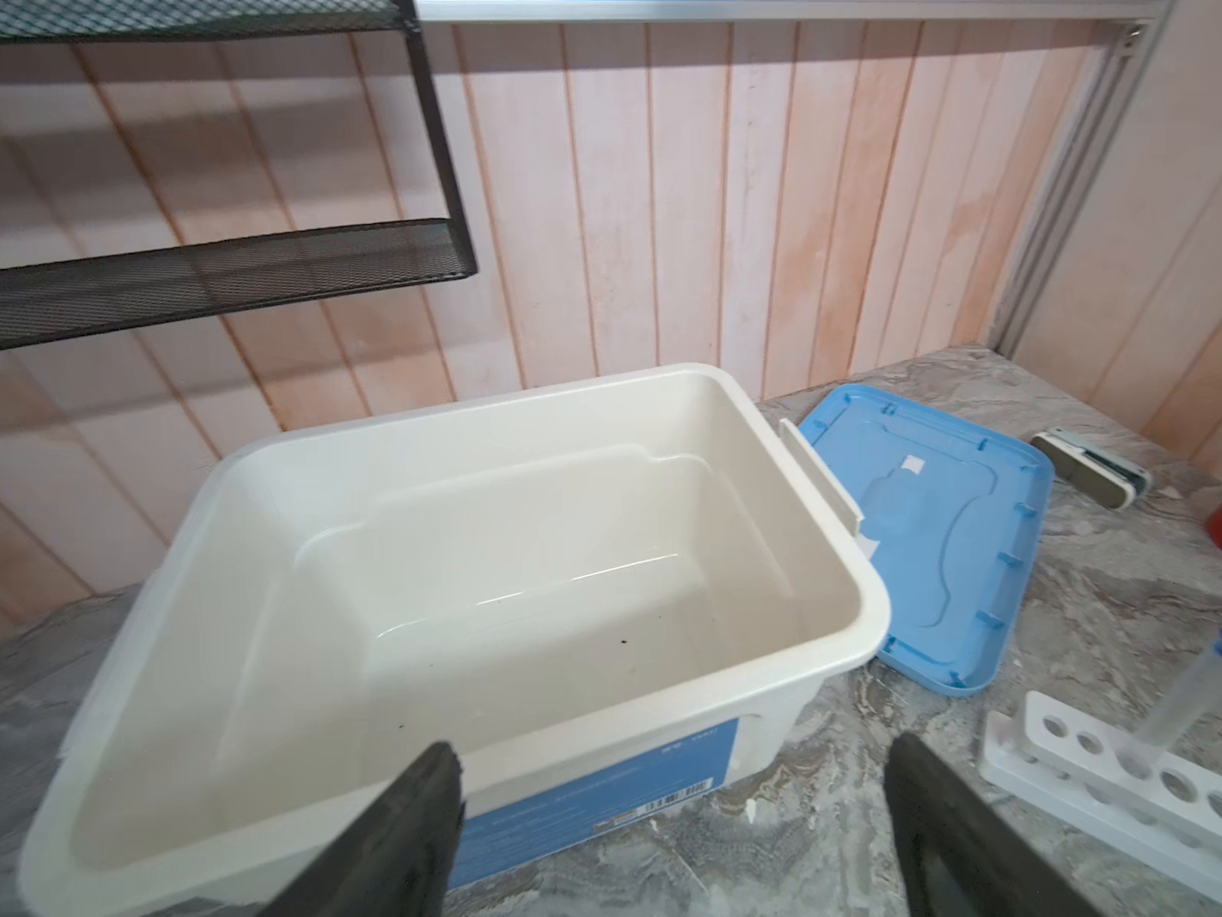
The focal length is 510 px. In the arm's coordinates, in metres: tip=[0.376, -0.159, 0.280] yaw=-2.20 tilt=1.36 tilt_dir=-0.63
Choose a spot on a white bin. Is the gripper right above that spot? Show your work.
White bin: pixel (874, 612)
Spot straight below the gripper: below the image
Error right in the image ≈ 0.091 m
Error up in the image ≈ 0.099 m
Image right, in the arm's axes = (cos(yaw), sin(yaw)) = (cos(-2.20), sin(-2.20)) = (-0.589, -0.808)
Image up, in the arm's axes = (-sin(yaw), cos(yaw)) = (0.808, -0.589)
Move = error right × image right + error up × image up = 0.091 × (-0.589, -0.808) + 0.099 × (0.808, -0.589) = (0.026, -0.132) m
Target = tip + move = (0.376, -0.159) + (0.026, -0.132) = (0.402, -0.291) m
Length of the move = √(0.026² + (-0.132)²) = 0.135 m
Lined up (within 0.02 m)? 0.135 ≥ 0.02, so no
